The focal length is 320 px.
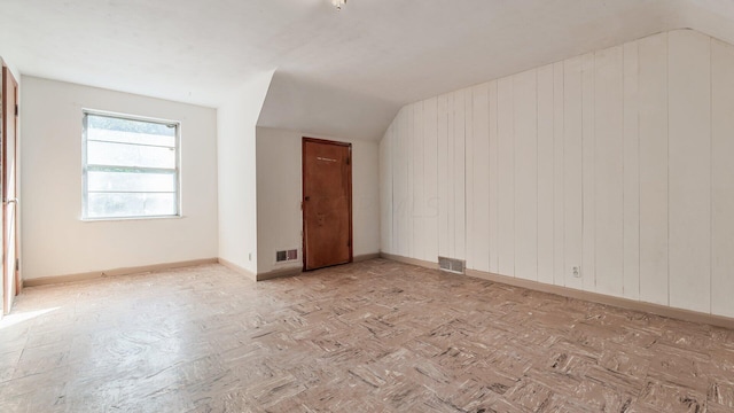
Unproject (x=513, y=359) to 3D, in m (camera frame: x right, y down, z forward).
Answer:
(0.99, 1.04, 2.14)

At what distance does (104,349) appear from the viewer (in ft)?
7.63

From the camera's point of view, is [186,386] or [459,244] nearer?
[186,386]

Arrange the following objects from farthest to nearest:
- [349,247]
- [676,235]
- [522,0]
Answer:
[349,247]
[676,235]
[522,0]

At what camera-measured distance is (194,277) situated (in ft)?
14.3

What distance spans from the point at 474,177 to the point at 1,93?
192 inches

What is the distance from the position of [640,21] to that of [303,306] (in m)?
3.89

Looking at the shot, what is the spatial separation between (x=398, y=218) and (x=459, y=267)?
4.41ft

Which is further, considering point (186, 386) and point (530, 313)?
point (530, 313)

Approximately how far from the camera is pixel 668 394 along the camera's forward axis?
1764mm

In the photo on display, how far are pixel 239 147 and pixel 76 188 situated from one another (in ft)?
6.83

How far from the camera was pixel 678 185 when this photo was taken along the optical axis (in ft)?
9.07

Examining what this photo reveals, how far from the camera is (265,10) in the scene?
2410 mm

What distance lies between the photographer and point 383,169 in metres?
5.53

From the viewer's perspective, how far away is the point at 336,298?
11.2ft

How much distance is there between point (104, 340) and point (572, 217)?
4438mm

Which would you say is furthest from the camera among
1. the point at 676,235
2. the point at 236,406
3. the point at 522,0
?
the point at 676,235

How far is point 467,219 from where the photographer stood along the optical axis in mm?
4285

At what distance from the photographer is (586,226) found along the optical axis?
328 centimetres

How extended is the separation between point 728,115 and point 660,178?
0.63m

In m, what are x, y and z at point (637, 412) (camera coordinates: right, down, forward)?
(1.38, 1.05, 1.62)

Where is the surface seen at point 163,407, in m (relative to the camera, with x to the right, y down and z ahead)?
(-1.07, 1.06, 1.67)

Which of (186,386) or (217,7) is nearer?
(186,386)
